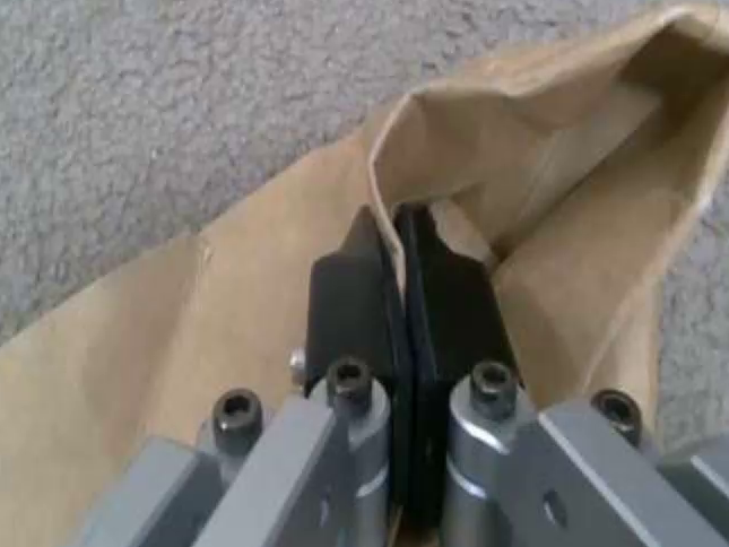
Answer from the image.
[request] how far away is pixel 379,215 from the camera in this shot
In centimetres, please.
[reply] Around 13.0 cm.
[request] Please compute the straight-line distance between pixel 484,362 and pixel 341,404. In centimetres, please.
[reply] That's roughly 2.5 cm.
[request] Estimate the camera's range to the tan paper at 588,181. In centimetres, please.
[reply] I'd say 14.2 cm.
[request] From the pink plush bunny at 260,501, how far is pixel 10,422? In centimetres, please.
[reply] I don't see a pink plush bunny.
